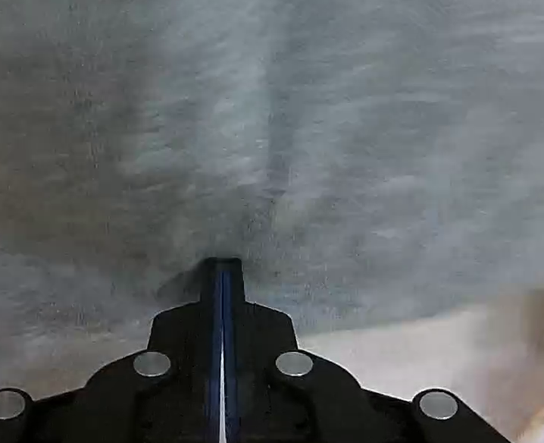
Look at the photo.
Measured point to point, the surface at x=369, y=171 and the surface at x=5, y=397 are 104 millimetres apart.
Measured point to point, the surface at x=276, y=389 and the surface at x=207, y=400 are 12 millimetres apart.
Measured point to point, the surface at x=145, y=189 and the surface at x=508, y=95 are 111 millimetres apart.
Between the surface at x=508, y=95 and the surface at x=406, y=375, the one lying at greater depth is the surface at x=406, y=375.
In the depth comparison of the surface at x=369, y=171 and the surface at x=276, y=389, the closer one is the surface at x=276, y=389.
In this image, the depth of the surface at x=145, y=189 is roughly 119 millimetres.
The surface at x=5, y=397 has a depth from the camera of 68 millimetres.
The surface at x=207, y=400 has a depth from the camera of 78 millimetres.
